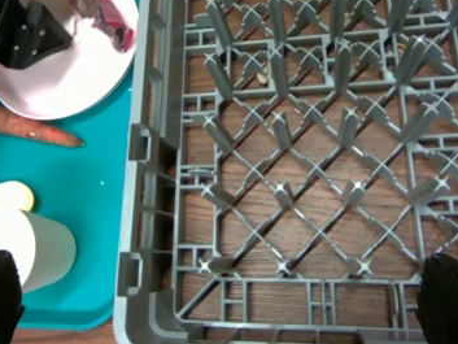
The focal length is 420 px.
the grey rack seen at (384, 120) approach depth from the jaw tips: 261 millimetres.
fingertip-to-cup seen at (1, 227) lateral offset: 178 millimetres left.
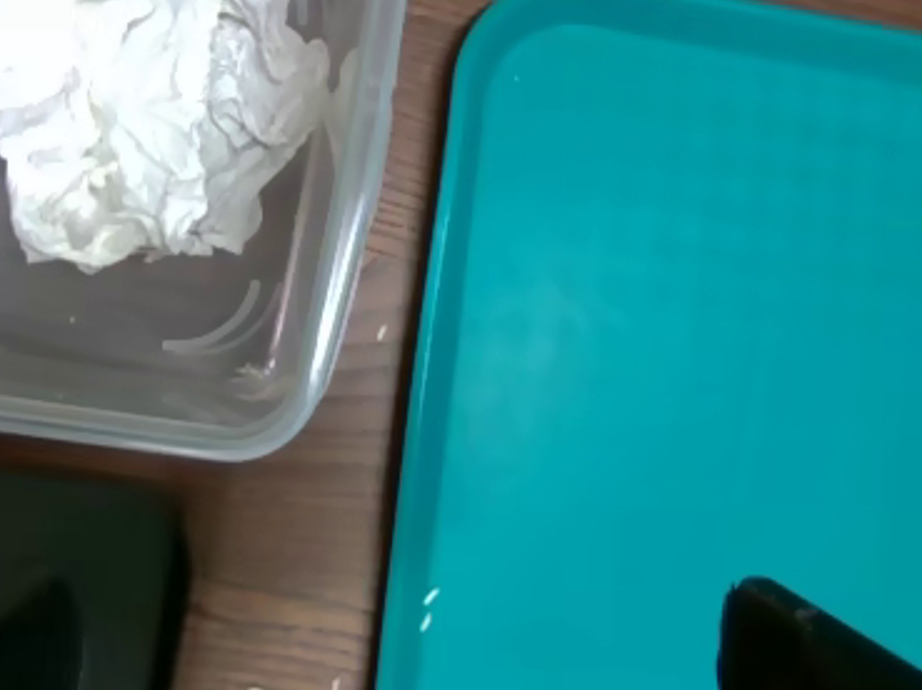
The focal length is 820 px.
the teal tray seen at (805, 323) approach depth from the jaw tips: 207 millimetres.
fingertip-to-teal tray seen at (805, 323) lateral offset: 154 millimetres right.
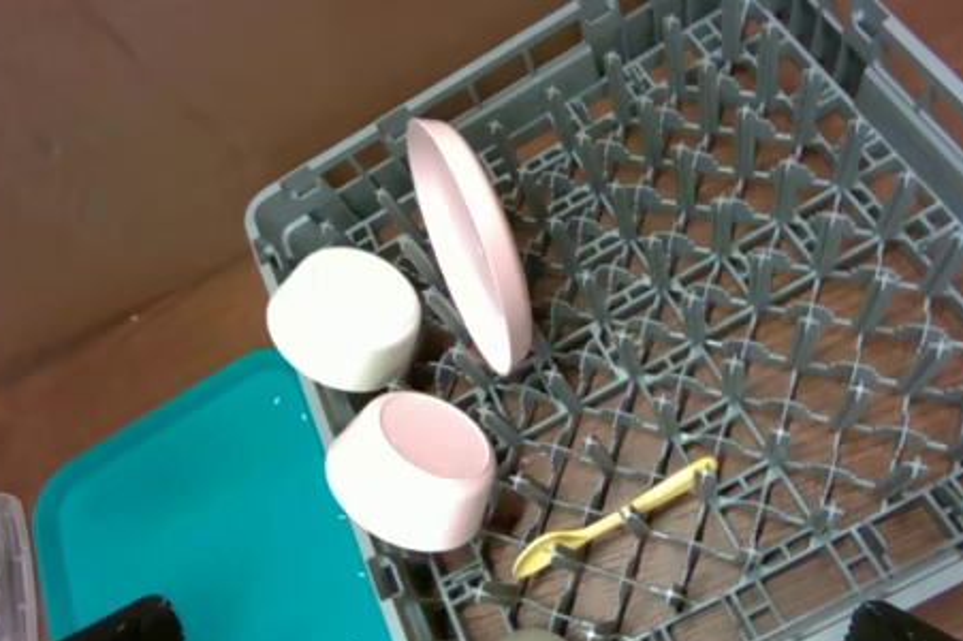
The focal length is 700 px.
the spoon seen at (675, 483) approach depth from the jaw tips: 327 millimetres.
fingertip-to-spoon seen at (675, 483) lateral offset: 110 millimetres right.
